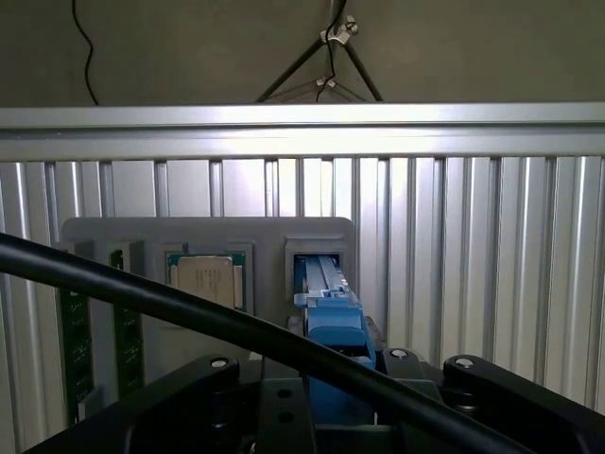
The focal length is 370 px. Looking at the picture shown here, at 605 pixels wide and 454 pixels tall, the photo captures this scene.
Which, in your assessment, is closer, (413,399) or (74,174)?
(413,399)

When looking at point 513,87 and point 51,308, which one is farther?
point 513,87

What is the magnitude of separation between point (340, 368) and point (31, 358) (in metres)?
0.296

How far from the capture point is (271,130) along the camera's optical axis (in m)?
0.264

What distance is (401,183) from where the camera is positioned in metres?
0.267

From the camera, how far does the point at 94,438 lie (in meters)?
0.071

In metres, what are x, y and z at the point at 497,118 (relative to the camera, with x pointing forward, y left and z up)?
(0.262, -0.139, 0.080)

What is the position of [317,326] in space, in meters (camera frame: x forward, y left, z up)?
(0.110, -0.004, -0.028)

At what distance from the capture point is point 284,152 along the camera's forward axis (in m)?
0.264

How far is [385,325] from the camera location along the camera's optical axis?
0.273 meters

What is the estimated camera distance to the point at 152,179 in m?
0.264

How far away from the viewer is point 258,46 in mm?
1071

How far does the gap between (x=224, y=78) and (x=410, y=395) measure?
3.705 ft

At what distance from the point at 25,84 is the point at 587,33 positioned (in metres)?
1.665

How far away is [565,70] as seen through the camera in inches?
43.10

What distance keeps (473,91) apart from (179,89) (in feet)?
2.832

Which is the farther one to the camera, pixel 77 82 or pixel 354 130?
pixel 77 82
